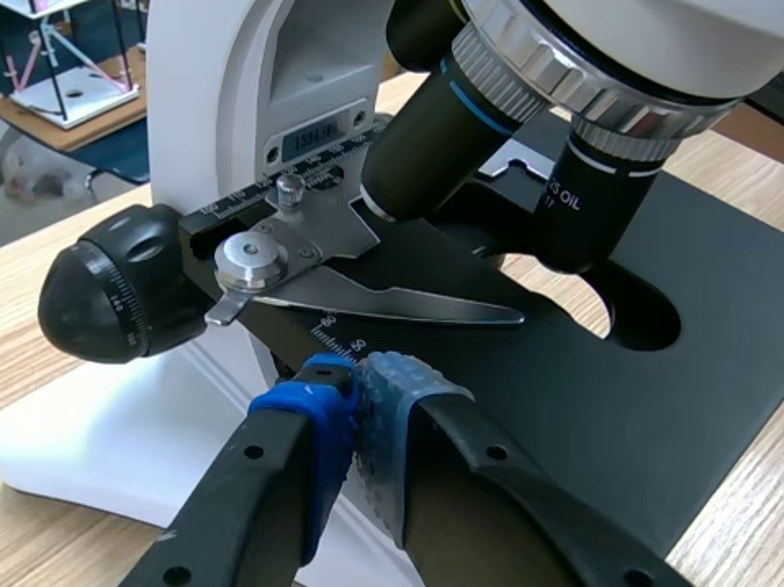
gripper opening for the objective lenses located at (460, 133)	2.0 centimeters
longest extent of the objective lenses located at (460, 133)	4.1 centimeters
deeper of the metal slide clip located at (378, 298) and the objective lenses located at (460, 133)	The metal slide clip
